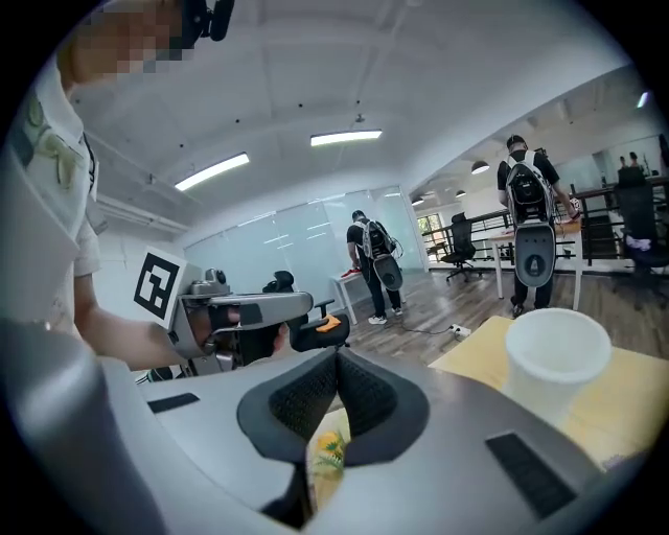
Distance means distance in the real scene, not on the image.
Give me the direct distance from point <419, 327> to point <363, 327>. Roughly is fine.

About 85 centimeters.

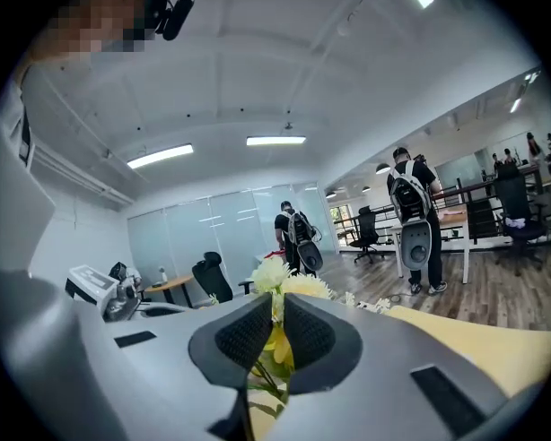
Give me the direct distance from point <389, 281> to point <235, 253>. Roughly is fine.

About 319 centimeters.

